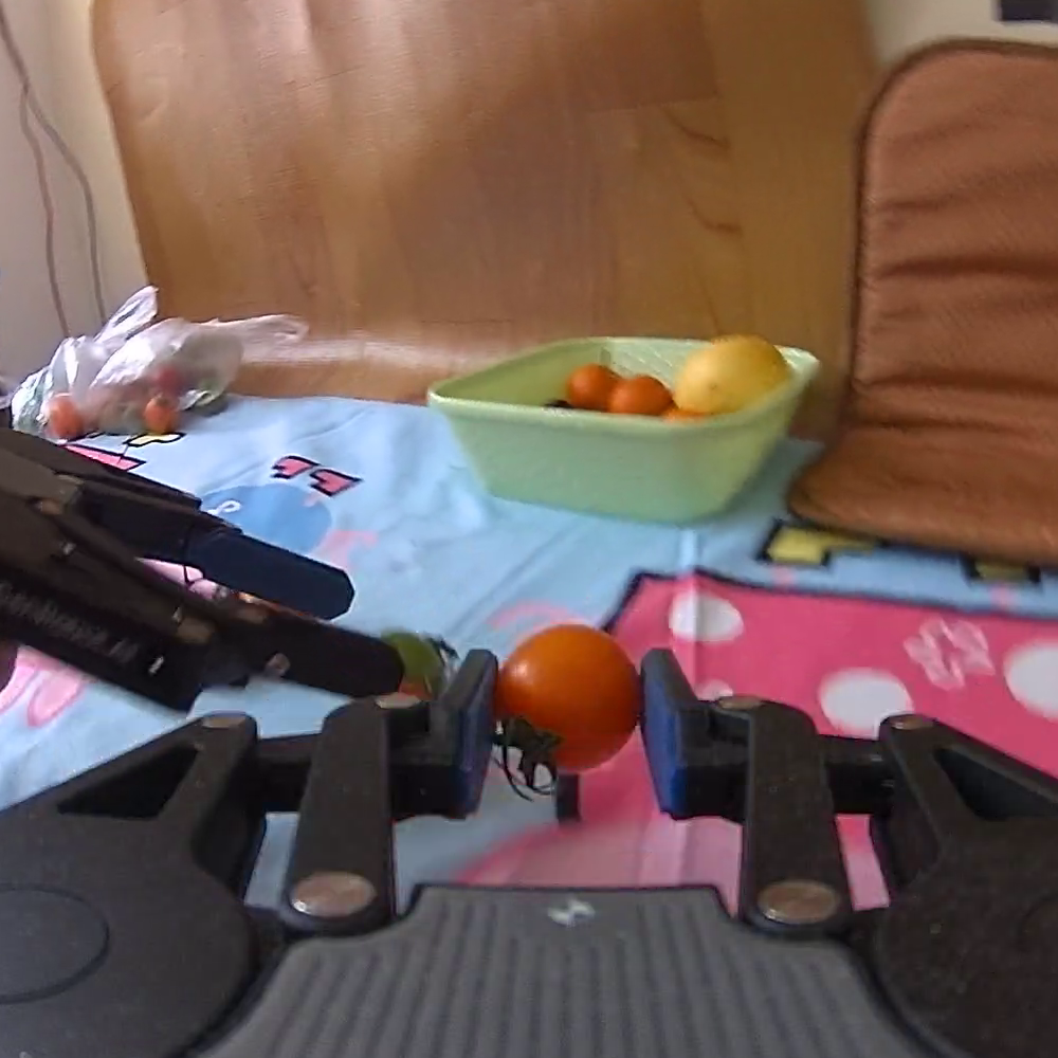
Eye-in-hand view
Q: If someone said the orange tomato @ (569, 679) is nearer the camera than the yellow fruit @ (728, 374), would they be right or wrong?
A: Right
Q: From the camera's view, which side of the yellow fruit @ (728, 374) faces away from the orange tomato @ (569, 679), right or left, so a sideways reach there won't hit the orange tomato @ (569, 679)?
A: Right
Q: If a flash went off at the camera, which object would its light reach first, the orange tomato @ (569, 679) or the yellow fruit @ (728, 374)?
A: The orange tomato
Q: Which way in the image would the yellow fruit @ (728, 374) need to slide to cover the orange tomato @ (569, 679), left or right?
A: Left
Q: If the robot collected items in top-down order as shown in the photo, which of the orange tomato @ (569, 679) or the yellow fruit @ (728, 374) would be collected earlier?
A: The yellow fruit
